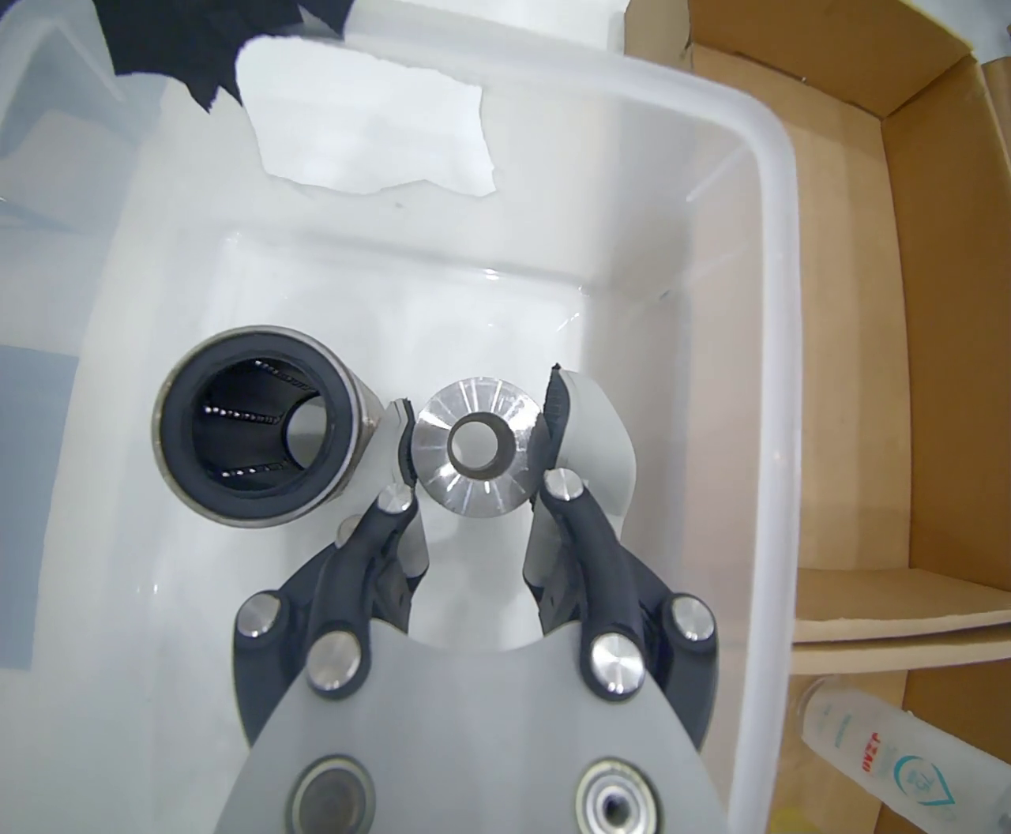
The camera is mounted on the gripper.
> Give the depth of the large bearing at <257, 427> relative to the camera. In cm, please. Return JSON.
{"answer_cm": 13}
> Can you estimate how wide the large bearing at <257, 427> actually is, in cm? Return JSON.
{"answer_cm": 5}
